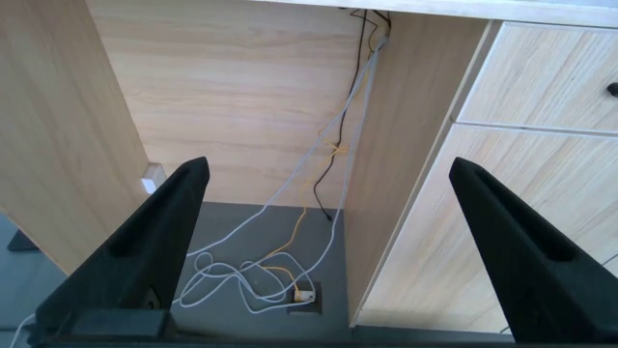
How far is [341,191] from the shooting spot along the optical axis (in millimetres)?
1212

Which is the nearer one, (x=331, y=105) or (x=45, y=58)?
(x=45, y=58)

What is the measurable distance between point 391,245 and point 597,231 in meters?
0.33

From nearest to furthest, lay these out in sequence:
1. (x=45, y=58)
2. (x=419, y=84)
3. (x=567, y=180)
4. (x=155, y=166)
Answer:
1. (x=567, y=180)
2. (x=419, y=84)
3. (x=45, y=58)
4. (x=155, y=166)

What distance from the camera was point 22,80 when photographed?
2.090 feet

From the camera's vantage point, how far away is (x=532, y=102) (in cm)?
36.0

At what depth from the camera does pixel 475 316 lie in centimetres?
84.8

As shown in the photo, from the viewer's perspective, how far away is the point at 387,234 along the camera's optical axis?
26.55 inches

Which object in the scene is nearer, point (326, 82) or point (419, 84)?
point (419, 84)

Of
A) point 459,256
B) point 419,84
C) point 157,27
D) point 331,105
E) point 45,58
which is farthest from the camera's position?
point 331,105

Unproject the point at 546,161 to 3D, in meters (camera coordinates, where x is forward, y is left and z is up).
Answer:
(0.425, -0.310, 0.030)

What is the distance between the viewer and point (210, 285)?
42.77 inches

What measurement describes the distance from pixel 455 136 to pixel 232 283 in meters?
0.90

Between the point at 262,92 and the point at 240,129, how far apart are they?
0.512ft

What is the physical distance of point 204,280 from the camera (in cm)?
109.6

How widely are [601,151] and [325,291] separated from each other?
845mm

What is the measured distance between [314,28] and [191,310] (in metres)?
0.91

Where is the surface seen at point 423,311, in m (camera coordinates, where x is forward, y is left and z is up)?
(0.846, -0.297, -0.330)

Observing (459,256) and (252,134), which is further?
(252,134)

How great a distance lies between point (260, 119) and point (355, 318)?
651 mm

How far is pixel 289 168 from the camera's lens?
45.23 inches

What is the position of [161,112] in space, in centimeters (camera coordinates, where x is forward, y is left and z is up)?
(100.3, 45.4, 22.1)

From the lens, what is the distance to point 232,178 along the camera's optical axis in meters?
1.20
